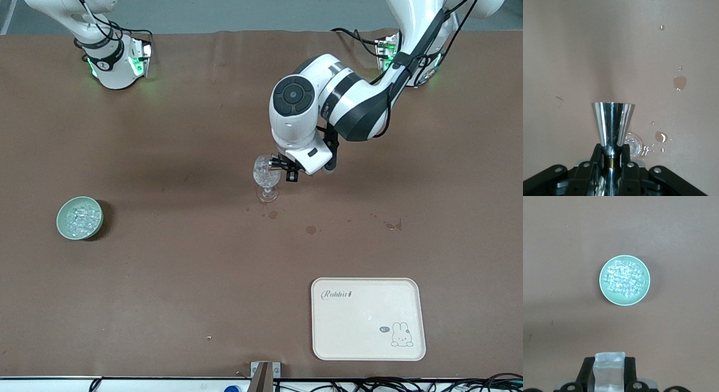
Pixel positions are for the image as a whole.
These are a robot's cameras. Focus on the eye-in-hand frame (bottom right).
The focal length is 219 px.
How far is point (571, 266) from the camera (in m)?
0.623
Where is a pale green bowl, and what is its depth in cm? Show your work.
Location: (602, 281)
Opposite edges: (599, 280), (650, 280)
Span in pixels = 650 - 599 = 51 px
Physical span ≈ 13.5 cm
Depth = focal length * physical span / span in pixels = 219 * 13.5 / 51 = 58.0 cm
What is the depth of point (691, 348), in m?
0.655
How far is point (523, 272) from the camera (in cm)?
62.5
